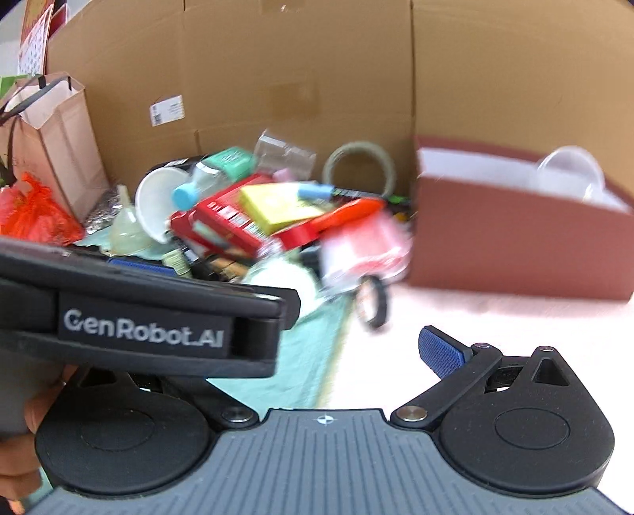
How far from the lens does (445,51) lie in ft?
0.966

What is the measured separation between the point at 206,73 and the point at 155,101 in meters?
0.124

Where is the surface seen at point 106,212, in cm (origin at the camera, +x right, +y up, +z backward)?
(-45.8, 9.3, -48.8)

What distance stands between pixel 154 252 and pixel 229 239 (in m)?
0.154

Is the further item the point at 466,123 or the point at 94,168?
the point at 94,168

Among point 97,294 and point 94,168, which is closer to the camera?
point 97,294

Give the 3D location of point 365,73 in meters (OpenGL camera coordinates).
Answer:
(0.052, 0.248, -0.342)

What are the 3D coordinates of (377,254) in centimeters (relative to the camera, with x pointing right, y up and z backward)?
(4.8, 0.3, -27.6)

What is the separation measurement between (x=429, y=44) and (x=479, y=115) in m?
0.116

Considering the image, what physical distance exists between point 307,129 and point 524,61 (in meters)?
0.333

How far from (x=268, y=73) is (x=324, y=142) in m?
0.137

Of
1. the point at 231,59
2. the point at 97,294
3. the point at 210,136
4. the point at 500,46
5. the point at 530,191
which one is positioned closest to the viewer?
the point at 97,294

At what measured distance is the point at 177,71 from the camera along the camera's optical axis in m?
0.381

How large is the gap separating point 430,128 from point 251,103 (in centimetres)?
26.4

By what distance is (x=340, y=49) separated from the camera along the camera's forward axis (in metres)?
0.330

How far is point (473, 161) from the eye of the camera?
1.160ft

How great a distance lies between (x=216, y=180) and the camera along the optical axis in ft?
1.187

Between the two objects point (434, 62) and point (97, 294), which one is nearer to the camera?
point (97, 294)

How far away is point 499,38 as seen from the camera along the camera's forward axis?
0.258 meters

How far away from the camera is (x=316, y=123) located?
1.294 ft

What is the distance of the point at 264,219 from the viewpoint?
0.296m

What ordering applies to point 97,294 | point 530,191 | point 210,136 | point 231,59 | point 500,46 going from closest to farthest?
1. point 97,294
2. point 530,191
3. point 500,46
4. point 231,59
5. point 210,136

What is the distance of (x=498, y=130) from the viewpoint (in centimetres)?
32.8
